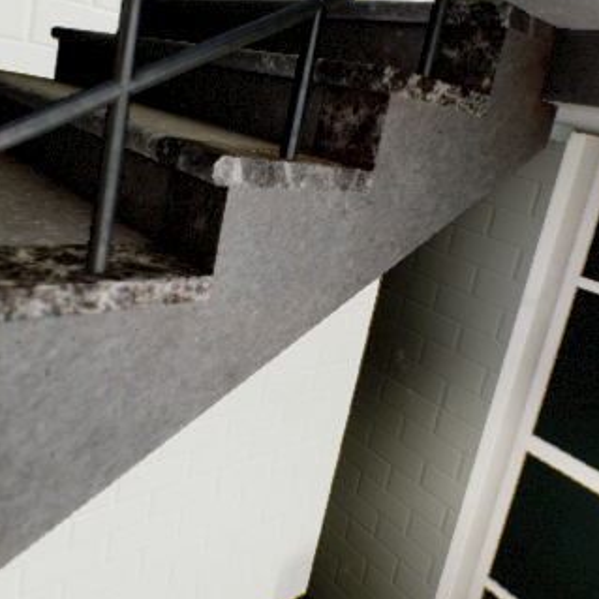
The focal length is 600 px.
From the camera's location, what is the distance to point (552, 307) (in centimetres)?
311

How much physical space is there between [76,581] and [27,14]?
8.22ft

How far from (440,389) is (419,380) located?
5.5 inches

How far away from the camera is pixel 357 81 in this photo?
38.9 inches

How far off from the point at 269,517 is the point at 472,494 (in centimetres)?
123

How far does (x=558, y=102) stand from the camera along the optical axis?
127 cm

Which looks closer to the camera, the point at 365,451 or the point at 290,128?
the point at 290,128

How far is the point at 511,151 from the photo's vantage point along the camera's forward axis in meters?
1.30

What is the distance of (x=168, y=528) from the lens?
3.27 m

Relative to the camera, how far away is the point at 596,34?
1.20 metres

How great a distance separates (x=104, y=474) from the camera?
88cm

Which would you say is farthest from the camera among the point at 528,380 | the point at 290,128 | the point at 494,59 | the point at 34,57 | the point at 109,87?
the point at 528,380

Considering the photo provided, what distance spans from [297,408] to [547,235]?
169cm

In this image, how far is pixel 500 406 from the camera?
10.5 feet

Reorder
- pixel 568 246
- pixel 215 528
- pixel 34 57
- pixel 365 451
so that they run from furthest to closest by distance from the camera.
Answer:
1. pixel 365 451
2. pixel 215 528
3. pixel 568 246
4. pixel 34 57

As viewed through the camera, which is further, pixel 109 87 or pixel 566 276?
pixel 566 276

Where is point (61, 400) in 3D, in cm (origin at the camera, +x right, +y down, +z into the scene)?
(-31, 12, 78)

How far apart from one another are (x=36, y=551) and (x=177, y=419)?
2.25 meters

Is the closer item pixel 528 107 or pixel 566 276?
pixel 528 107

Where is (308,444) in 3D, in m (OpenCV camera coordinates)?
(0.05, 0.86, 3.84)

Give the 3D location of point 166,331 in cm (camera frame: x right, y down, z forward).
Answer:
(-19, 4, 85)

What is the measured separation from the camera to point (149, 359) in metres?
0.85

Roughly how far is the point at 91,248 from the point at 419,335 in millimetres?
2941
